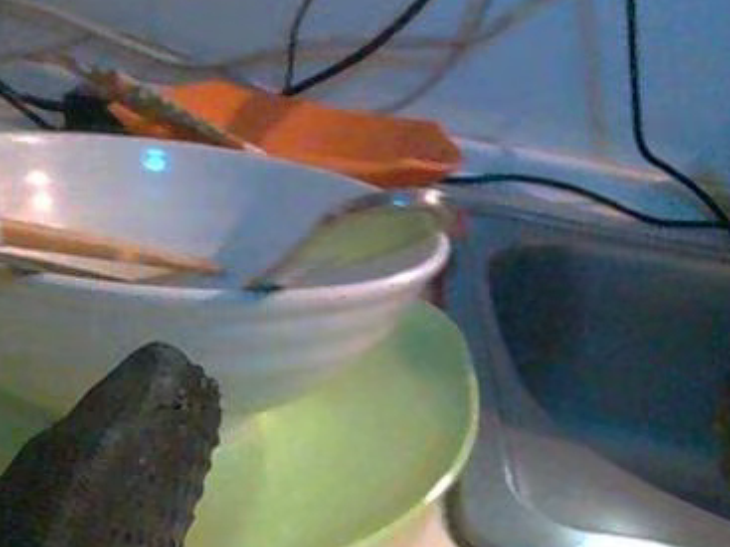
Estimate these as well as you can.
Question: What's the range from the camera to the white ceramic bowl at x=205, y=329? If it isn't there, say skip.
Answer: 17.5 cm.

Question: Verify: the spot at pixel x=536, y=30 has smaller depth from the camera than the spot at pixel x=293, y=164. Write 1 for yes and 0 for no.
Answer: 0

